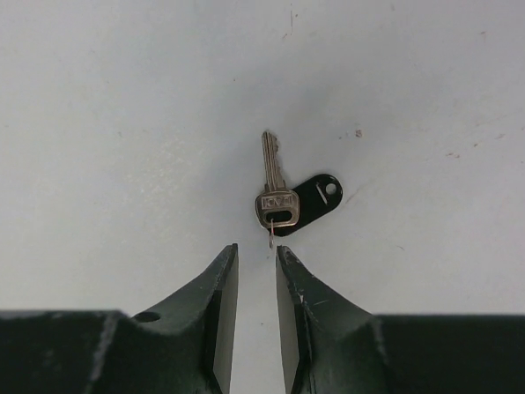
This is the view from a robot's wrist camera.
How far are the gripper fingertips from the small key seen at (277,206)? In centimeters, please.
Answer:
Roughly 4.8 cm.
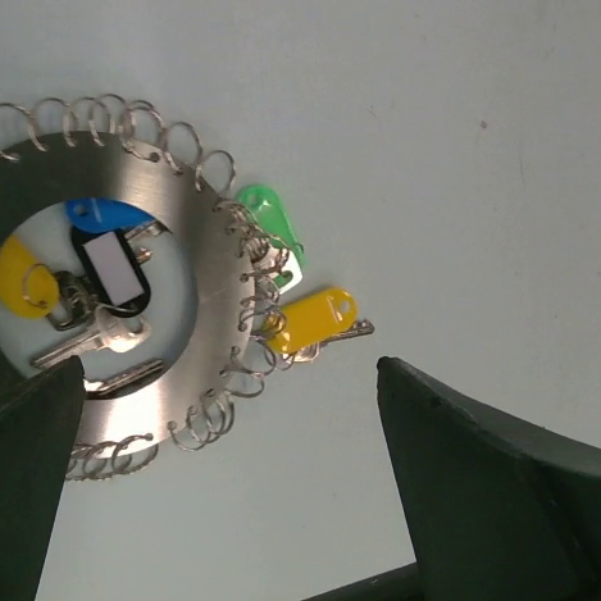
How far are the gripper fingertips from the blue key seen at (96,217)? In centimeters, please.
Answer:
Roughly 10.3 cm.
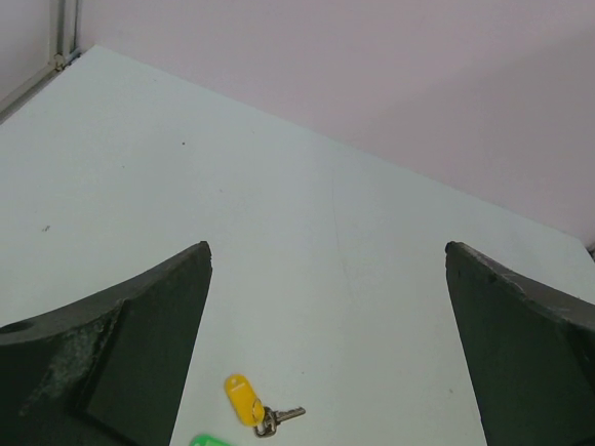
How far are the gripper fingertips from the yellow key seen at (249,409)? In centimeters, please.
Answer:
Roughly 27.4 cm.
